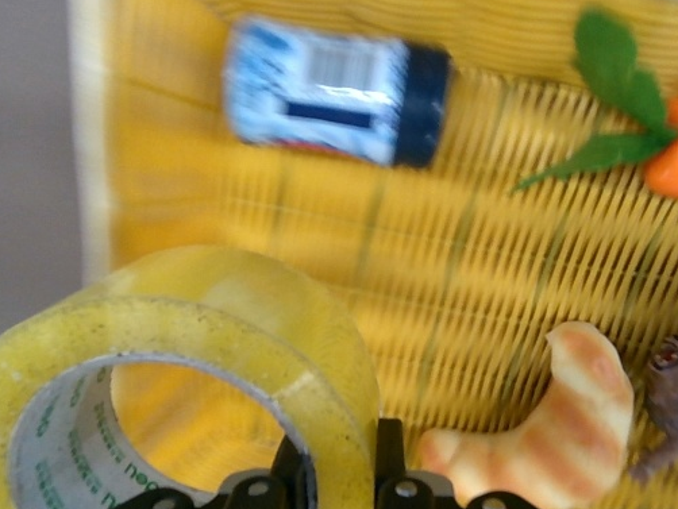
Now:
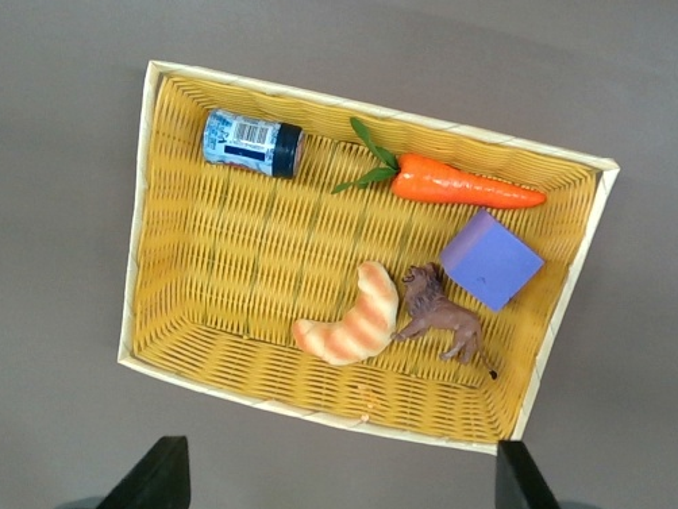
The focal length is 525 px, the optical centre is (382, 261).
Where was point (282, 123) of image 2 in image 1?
[407, 42]
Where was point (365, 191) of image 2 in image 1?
[568, 184]
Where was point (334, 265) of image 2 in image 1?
[497, 330]
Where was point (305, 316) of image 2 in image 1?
[441, 423]
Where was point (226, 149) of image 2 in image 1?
[286, 108]
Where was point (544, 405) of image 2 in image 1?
out of view
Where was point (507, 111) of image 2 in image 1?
out of view
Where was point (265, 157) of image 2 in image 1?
[376, 123]
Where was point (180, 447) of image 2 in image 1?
on the gripper
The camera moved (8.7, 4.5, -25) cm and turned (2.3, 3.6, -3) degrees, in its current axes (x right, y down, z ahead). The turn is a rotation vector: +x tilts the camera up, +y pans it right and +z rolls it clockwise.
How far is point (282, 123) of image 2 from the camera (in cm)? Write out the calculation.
Match in image 1: (407, 42)
Lens distortion: small
Corrected for the turn = (407, 42) rotated by (-2.3, -3.6, 3) degrees = (385, 67)
Shift in x = 385 - 282 = 103 px
Pixels from centre = 385 - 382 = 3 px
Depth = (focal length · move right - pixels from centre · move ahead) / shift = (525 · 8.7 - 3 · (-25)) / 103 = (4567.5 - (-75)) / 103 = 4642.5 / 103 = 45.1 cm
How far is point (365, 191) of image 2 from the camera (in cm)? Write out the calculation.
Match in image 1: (568, 184)
Lens distortion: small
Corrected for the turn = (568, 184) rotated by (-2.3, -3.6, 3) degrees = (534, 215)
Shift in x = 534 - 365 = 169 px
Pixels from centre = 534 - 382 = 152 px
Depth = (focal length · move right - pixels from centre · move ahead) / shift = (525 · 8.7 - 152 · (-25)) / 169 = (4567.5 - (-3800)) / 169 = 8367.5 / 169 = 49.5 cm
